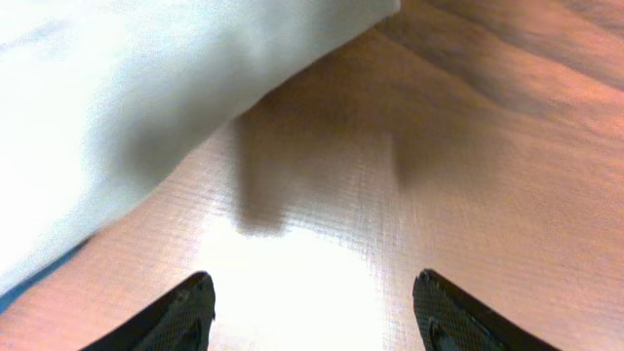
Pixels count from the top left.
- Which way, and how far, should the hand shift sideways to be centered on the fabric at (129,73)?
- Left 6.8 centimeters.
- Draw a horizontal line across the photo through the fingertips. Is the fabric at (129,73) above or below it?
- Above.
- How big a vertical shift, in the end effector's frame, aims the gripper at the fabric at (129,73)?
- Up 5.5 centimeters.
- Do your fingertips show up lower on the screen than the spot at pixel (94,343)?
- No.
